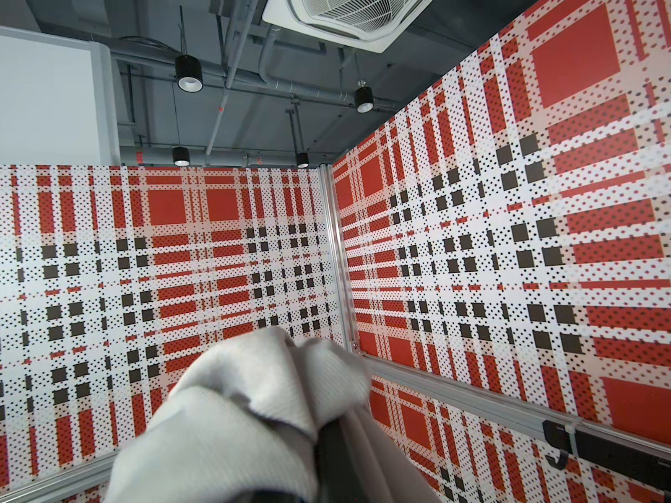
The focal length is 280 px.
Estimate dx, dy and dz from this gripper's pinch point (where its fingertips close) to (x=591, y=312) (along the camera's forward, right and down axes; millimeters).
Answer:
(257, 304, 17)

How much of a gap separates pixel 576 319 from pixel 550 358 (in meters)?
0.062

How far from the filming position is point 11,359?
43.1 centimetres

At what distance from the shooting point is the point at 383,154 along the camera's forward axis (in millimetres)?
603

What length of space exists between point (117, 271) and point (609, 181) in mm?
753

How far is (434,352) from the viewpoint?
21.78 inches

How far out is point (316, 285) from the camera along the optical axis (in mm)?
750

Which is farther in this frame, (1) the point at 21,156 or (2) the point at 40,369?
(1) the point at 21,156

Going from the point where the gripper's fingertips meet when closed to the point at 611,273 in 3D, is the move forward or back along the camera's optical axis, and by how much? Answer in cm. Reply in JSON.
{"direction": "forward", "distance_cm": 23.8}

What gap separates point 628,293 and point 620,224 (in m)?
0.070

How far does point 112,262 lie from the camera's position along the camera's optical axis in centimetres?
51.5

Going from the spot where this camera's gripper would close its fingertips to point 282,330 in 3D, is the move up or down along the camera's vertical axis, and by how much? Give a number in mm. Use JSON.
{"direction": "up", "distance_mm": 24}

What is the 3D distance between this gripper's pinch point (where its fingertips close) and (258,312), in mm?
597

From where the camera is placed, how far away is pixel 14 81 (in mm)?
495

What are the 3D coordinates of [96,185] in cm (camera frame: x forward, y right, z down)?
(51.4, -46.9, -12.2)

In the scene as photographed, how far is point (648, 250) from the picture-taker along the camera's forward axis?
0.307m

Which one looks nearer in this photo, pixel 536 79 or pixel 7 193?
pixel 536 79

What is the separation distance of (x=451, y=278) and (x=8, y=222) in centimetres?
77.1

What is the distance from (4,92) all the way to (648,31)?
0.959 m

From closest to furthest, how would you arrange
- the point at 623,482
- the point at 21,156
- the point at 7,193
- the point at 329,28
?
the point at 623,482 < the point at 7,193 < the point at 21,156 < the point at 329,28

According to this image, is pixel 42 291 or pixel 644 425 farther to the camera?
pixel 42 291

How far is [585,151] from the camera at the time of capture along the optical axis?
33.7 centimetres

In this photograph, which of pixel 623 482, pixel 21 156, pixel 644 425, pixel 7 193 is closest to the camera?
pixel 644 425

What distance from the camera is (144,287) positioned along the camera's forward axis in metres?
0.540

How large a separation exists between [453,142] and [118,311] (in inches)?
26.32

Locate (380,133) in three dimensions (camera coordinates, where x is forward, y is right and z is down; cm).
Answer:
(60.5, 9.4, -23.7)

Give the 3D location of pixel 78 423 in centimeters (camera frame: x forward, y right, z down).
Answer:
(46.8, -45.5, 28.3)
